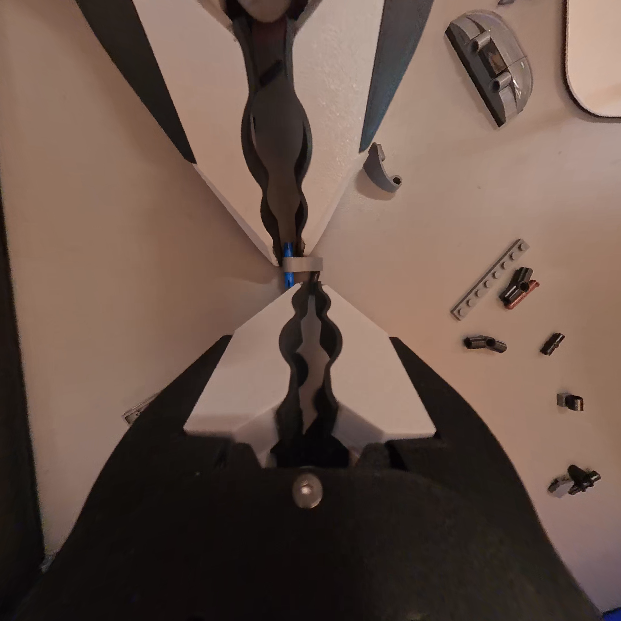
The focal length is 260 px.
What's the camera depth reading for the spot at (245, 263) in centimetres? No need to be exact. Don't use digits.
fifteen centimetres
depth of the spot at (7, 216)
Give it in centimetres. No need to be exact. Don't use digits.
fourteen centimetres
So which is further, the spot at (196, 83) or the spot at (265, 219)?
the spot at (265, 219)
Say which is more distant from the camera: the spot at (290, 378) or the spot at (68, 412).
the spot at (68, 412)
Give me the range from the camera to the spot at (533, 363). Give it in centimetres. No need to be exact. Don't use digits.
seventeen centimetres
